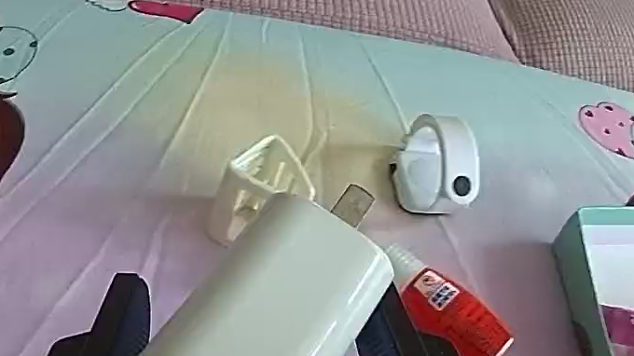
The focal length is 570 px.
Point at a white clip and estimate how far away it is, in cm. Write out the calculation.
Pixel: (443, 175)
Endpoints: (436, 116), (436, 212)
Apparent size = 212 − 116 = 96 px
True size ≈ 4.8 cm
Distance from the camera = focal length × true size / apparent size = 570 × 4.8 / 96 = 28.5 cm
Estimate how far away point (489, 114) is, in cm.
35.0
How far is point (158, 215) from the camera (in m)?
0.266
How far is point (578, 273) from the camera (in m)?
0.246
